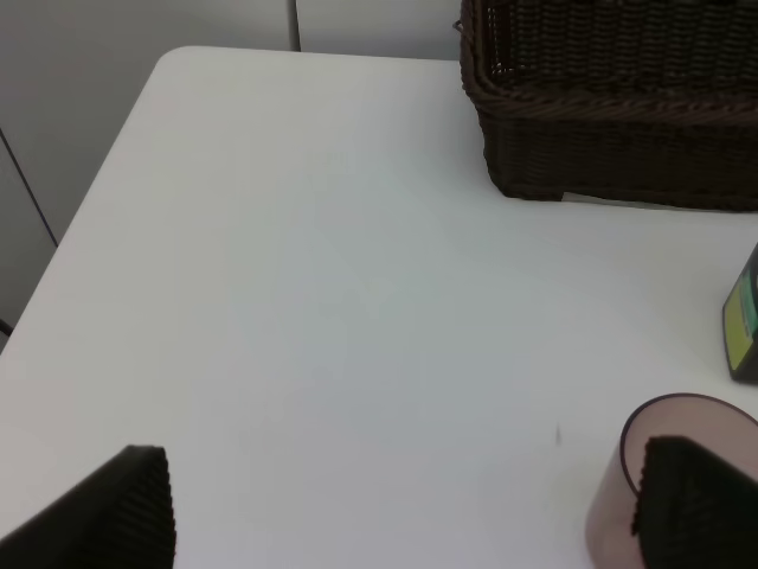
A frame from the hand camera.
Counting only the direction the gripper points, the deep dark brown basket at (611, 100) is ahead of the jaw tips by 14.1 inches.
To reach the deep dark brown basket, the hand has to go right.
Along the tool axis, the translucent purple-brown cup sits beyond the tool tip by 6.6 inches.
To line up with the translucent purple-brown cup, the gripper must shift right.
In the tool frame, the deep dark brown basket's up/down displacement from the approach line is 0.3 inches up.
